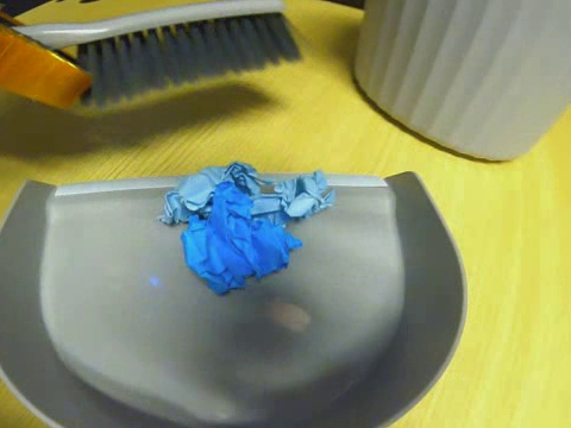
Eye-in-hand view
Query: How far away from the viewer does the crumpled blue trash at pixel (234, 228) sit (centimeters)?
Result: Maybe 18.1 cm.
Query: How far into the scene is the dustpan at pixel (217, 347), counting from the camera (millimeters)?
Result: The dustpan at pixel (217, 347) sits about 158 mm away.
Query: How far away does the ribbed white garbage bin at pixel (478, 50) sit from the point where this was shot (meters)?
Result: It's 0.206 m away.
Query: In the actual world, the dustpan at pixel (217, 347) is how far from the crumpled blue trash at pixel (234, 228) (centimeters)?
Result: It comes to 6.4 cm.
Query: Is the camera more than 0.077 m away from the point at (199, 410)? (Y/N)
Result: Y
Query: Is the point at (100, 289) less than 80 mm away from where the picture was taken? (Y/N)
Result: N
